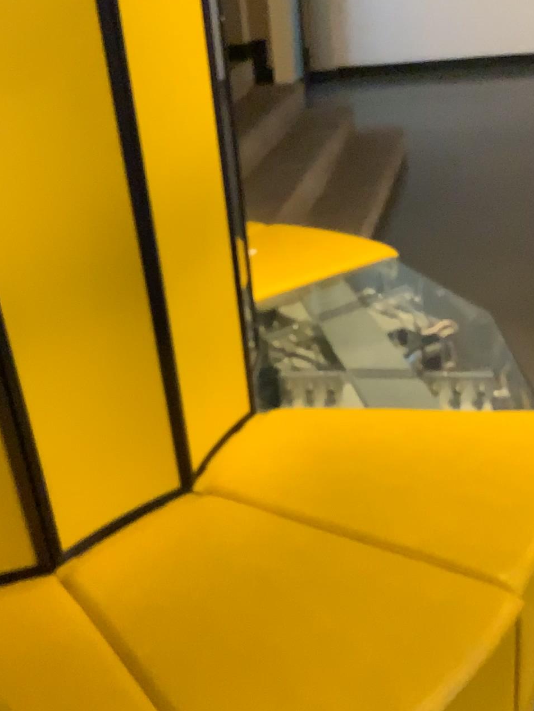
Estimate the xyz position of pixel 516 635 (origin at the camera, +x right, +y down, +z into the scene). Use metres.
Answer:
(0.37, 0.41, 1.32)

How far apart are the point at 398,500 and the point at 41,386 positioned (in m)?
0.59

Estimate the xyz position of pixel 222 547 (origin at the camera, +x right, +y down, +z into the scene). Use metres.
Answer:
(-0.07, 0.30, 1.40)

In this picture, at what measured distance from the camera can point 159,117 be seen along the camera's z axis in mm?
1405

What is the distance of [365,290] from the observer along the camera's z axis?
96.4 inches

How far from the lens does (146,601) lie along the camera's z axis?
50.9 inches

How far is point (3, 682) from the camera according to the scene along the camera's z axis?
3.82ft

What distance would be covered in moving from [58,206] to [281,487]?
1.93ft

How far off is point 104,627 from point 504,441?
2.41 ft

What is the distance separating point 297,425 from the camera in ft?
5.58

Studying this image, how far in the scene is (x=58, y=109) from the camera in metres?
1.24

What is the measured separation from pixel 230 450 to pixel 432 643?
0.60m

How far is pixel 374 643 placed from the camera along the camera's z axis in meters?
1.17

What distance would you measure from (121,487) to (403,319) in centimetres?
104

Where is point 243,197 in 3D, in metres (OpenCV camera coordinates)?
(-0.10, -0.66, 3.84)

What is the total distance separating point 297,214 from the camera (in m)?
4.03

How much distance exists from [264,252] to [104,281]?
129 centimetres

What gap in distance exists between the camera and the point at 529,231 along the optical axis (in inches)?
161
